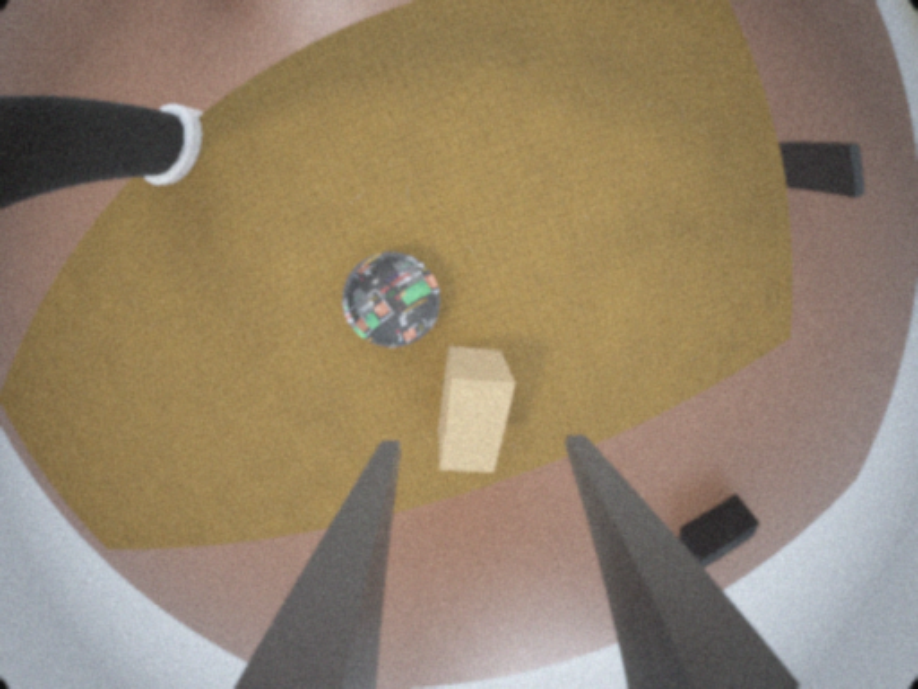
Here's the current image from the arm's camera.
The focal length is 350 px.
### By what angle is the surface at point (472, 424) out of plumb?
about 90°

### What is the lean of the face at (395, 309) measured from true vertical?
about 89°

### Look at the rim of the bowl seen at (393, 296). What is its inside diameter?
about 85 mm

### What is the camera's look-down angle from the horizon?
about 67°

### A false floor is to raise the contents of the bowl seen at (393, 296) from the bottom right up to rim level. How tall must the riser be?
about 21 mm

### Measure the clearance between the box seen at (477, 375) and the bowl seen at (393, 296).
about 33 mm

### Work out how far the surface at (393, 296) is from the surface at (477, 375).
about 115 mm

